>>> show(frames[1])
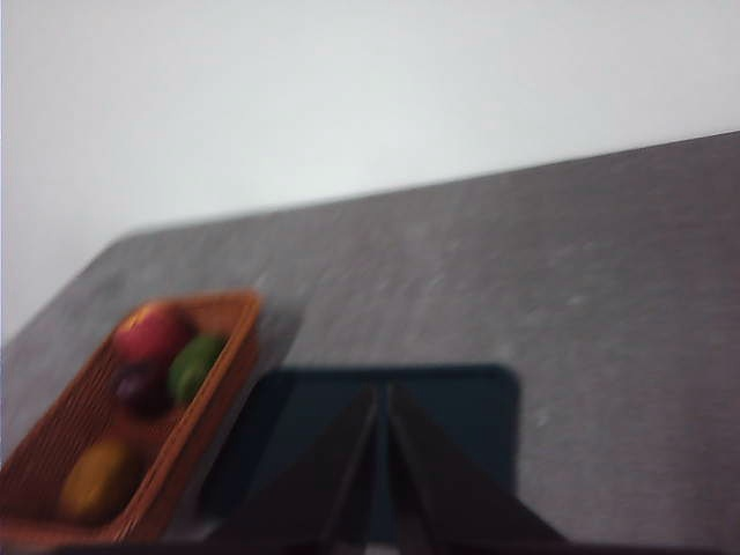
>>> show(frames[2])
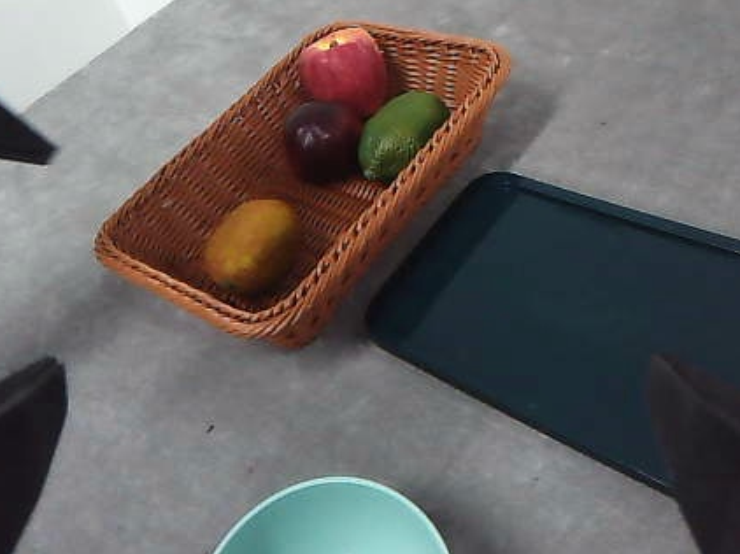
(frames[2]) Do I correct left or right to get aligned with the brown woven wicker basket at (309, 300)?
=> left
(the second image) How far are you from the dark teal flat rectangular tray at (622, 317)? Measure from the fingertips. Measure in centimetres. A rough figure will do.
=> 37
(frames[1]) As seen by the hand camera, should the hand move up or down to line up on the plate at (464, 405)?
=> down
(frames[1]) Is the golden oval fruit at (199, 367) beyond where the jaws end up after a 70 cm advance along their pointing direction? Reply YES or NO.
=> NO.
